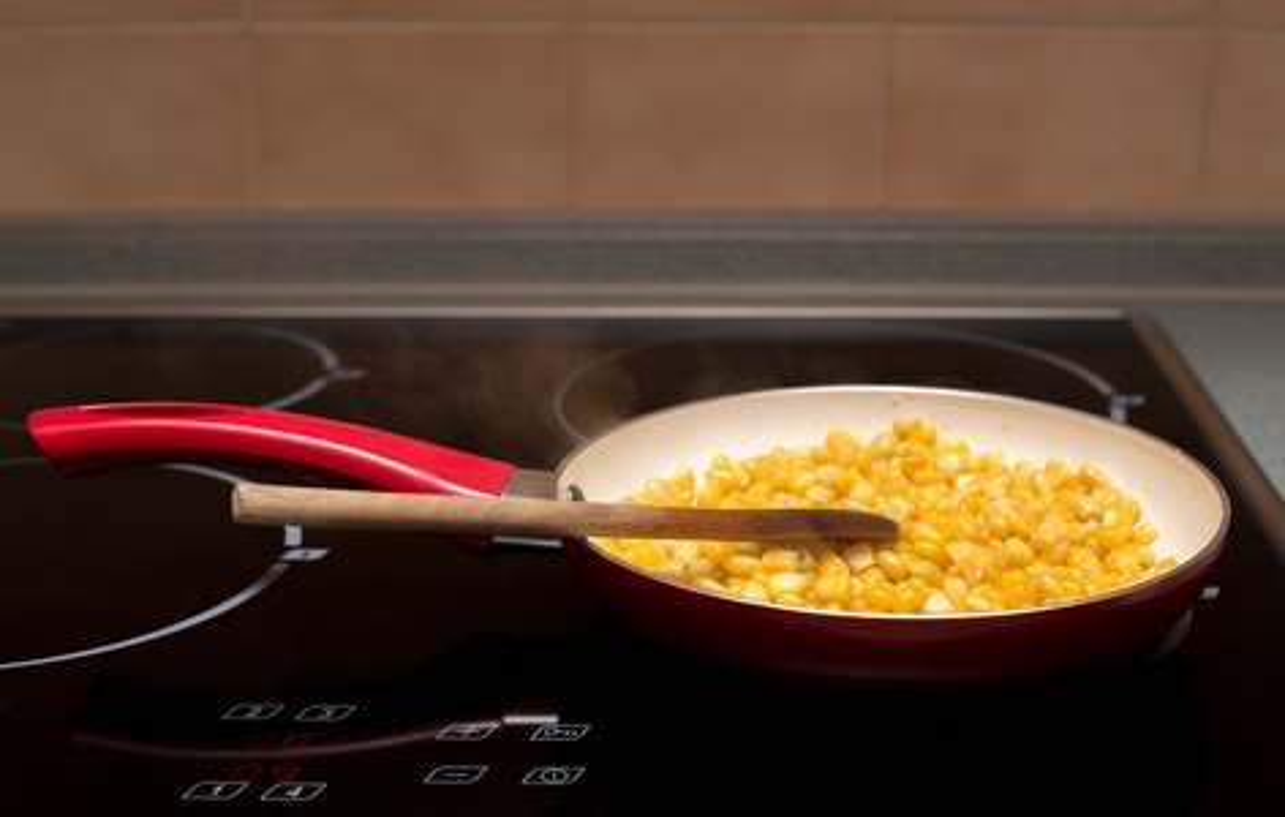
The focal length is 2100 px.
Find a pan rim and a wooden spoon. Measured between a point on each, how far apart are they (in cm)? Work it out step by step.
Pan rim: pixel (926, 619), depth ≈ 66.7 cm
Wooden spoon: pixel (543, 516), depth ≈ 71.5 cm
Gap across the image ≈ 12.8 cm
Depth gap = 71.5 - 66.7 = 4.8 cm
Total distance = √(gap across the image² + depth gap²) = √(12.8² + 4.8²) = 13.7 cm
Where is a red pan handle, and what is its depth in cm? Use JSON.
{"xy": [257, 447], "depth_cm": 77.7}
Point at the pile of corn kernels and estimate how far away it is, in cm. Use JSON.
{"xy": [935, 513], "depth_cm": 78.5}
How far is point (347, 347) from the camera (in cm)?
111.3
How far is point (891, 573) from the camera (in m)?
0.756
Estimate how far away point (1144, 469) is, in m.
0.829
